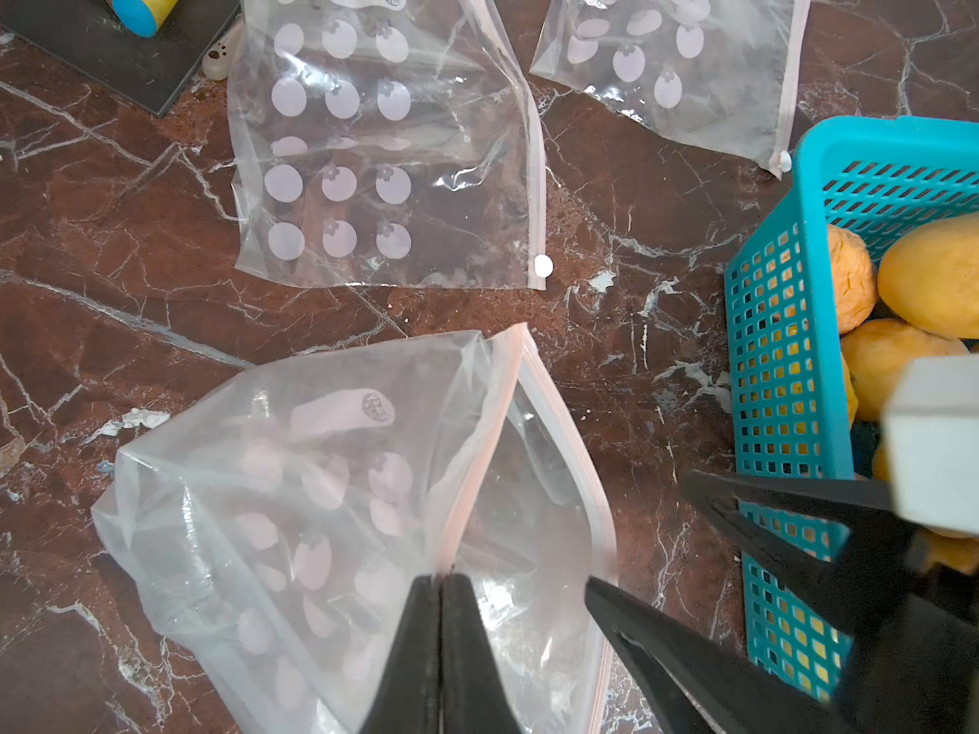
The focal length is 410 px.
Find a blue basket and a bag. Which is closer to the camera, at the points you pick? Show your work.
Blue basket: pixel (882, 174), depth ≈ 24.6 cm
Bag: pixel (385, 123), depth ≈ 31.1 cm
Comparison: 24.6 < 31.1
Closer to the camera: blue basket
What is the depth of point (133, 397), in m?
0.276
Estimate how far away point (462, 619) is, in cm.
7.8
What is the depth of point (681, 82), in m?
0.326
